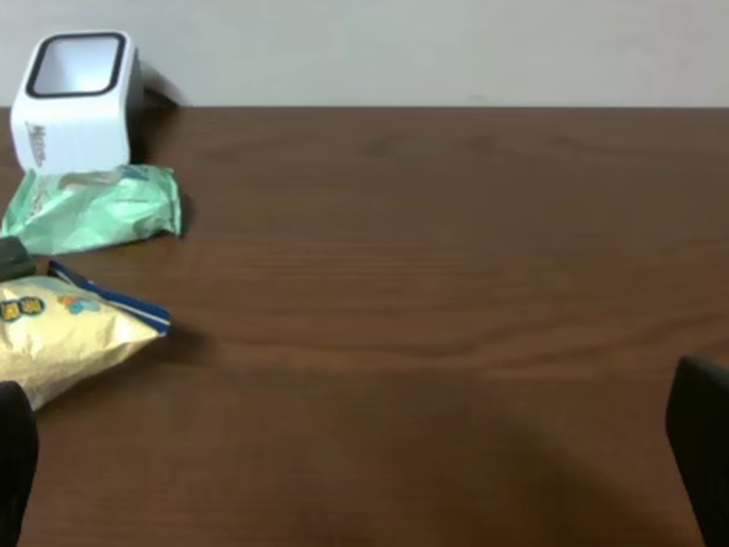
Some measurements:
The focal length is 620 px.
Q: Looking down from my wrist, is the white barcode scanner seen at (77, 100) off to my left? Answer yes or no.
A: Yes
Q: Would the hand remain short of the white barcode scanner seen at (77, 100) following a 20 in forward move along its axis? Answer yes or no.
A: No
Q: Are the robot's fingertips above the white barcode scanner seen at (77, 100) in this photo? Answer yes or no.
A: No
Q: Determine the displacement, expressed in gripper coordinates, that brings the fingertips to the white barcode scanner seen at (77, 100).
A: 7.9 in to the left; 2.1 in down; 15.2 in forward
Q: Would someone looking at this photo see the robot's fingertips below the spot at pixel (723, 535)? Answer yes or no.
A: No
